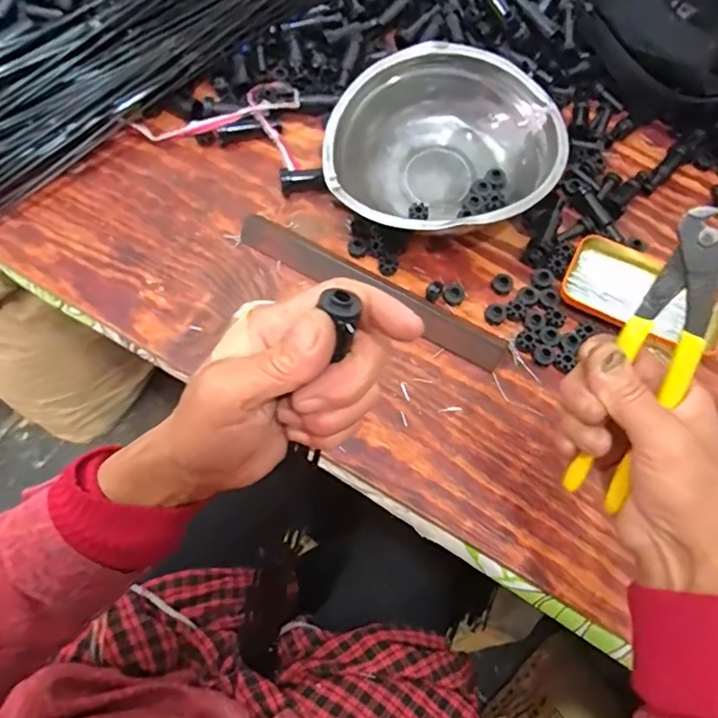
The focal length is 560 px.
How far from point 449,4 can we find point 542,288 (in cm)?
38.4

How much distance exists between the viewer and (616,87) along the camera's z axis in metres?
0.630

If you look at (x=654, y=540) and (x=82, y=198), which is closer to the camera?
(x=654, y=540)

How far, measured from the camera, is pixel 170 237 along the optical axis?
0.551m

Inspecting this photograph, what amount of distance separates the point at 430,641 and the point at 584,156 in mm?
523

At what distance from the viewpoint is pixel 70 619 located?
0.317m

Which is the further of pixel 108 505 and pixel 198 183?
pixel 198 183

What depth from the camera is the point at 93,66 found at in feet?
1.960

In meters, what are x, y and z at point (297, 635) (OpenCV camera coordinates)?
(-0.063, 0.285, 0.570)

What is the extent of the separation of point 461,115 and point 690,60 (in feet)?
0.844

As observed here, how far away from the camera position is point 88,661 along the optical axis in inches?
18.86

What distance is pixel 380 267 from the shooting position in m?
0.526

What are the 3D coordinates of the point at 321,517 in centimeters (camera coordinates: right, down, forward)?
(-5.7, 24.1, 84.5)

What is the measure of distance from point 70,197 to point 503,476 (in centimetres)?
48.9

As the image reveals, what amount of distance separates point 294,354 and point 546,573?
301 mm

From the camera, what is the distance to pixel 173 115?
2.017 feet

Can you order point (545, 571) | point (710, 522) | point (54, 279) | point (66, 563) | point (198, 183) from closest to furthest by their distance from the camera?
point (710, 522)
point (66, 563)
point (545, 571)
point (54, 279)
point (198, 183)

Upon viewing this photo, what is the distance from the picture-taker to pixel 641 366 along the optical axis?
30.6 centimetres

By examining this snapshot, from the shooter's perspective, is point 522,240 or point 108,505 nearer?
point 108,505

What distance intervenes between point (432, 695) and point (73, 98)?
68.9 cm

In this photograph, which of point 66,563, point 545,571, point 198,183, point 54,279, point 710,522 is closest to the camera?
point 710,522

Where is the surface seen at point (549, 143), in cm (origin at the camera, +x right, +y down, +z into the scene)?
(17.9, -20.1, 52.8)

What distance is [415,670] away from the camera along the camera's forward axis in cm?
51.2
